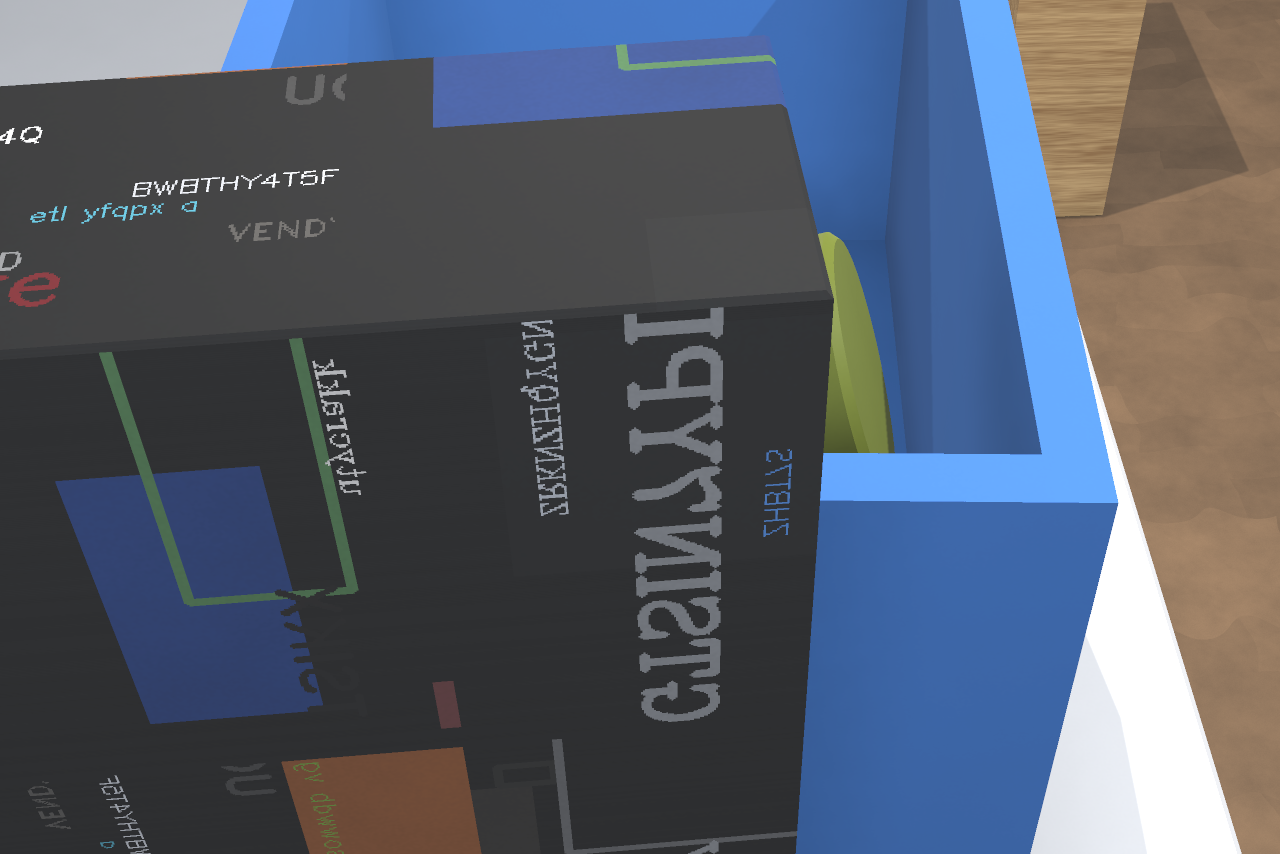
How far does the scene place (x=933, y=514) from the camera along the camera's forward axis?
0.319 metres

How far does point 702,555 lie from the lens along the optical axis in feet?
0.734

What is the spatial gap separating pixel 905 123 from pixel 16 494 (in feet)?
1.355

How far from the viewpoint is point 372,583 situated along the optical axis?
0.730 feet

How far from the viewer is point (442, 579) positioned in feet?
0.732

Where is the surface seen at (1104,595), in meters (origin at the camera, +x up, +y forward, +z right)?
(-0.051, 0.518, 0.142)

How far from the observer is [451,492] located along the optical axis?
8.33 inches

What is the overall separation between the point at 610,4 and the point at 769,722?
0.371 meters

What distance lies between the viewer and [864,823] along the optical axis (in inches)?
15.55

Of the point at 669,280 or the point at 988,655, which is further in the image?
the point at 988,655

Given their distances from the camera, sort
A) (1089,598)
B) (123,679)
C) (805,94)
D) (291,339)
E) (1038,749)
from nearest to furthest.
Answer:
(291,339)
(123,679)
(1089,598)
(1038,749)
(805,94)

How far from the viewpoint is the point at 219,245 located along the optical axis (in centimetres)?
20.3

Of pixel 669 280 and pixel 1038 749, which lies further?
pixel 1038 749

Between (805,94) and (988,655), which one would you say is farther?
(805,94)

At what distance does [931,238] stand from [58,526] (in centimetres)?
33.3

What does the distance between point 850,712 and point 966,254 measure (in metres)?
0.127

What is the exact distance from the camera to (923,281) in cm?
51.5

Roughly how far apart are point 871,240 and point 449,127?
0.434 m

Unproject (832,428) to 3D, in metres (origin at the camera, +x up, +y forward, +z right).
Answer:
(0.000, 0.343, 0.039)

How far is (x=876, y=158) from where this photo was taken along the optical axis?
61.1cm

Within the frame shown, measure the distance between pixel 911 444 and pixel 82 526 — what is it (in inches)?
14.51

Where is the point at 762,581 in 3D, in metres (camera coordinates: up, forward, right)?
(-0.021, 0.229, 0.016)

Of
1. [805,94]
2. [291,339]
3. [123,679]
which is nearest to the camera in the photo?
[291,339]
